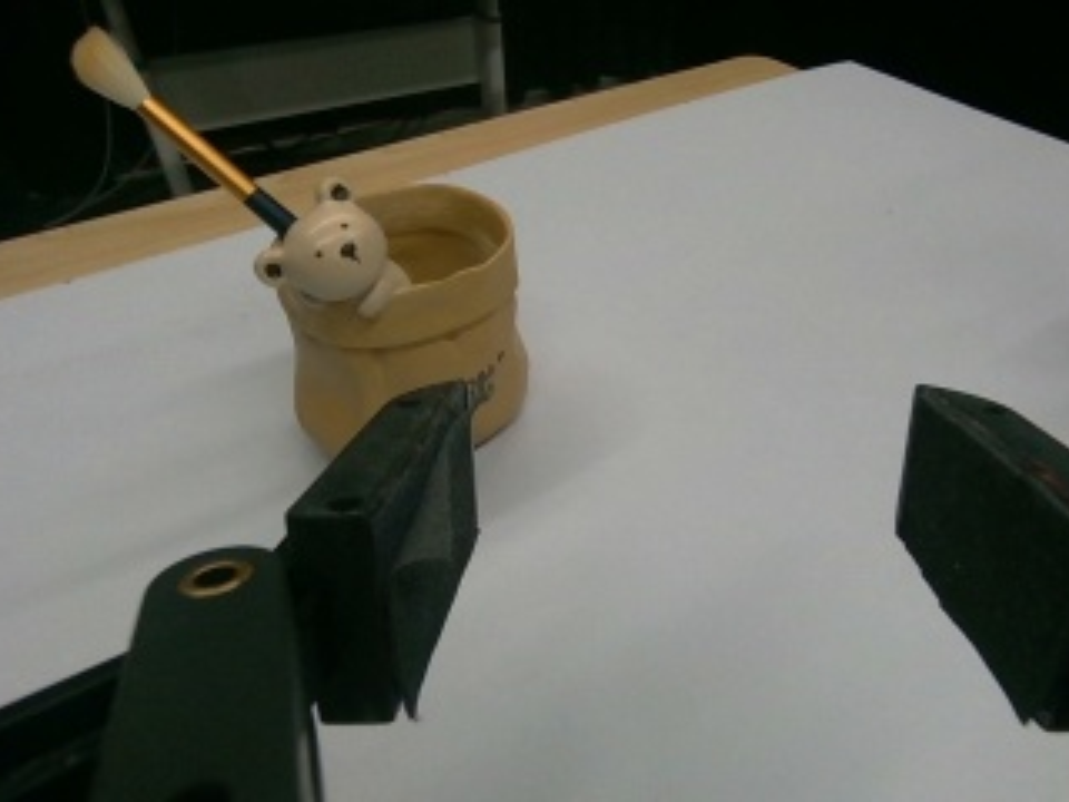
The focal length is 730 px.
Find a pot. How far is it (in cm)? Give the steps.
Position in the image: (412, 309)
Opposite edges: (288, 320), (515, 304)
Size in the image = sqrt((515 - 288)**2 + (320 - 304)**2) = 228 px
True size ~ 7.1 cm
Depth = focal length * true size / size in the image = 730 * 7.1 / 228 = 22.7 cm
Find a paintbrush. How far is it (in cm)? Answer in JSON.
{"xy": [175, 131], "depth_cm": 21.0}
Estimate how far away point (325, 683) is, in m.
0.073
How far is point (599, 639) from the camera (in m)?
0.221
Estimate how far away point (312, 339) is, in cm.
22.5
